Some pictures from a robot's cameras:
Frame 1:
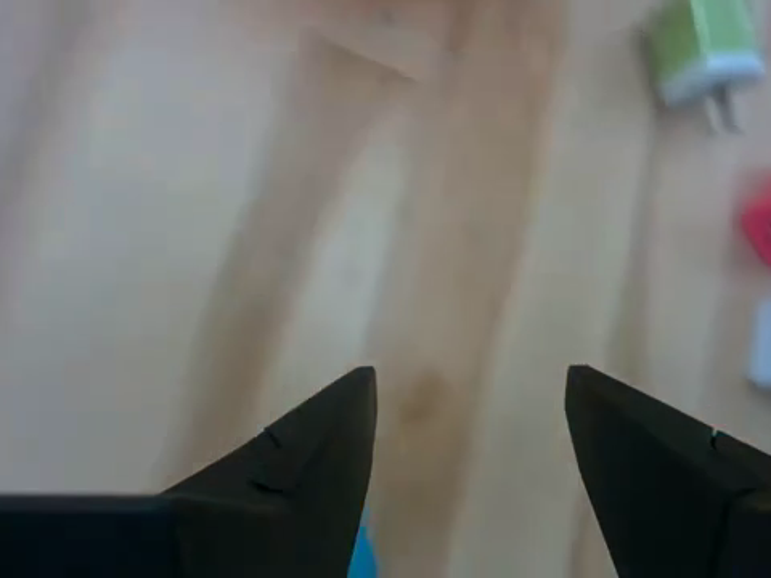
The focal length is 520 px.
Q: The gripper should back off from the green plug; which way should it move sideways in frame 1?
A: left
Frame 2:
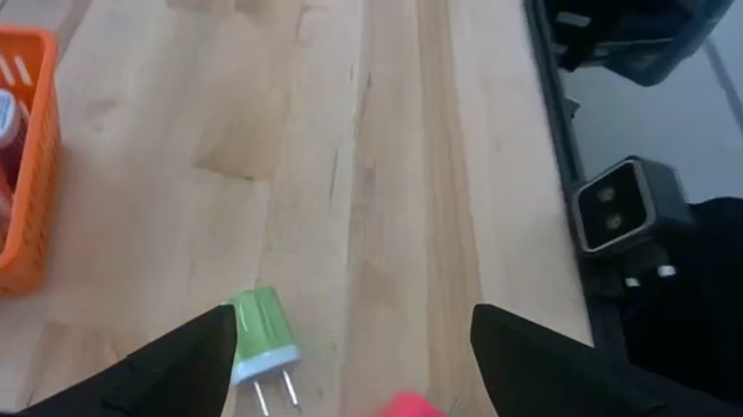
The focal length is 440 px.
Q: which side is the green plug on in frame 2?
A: left
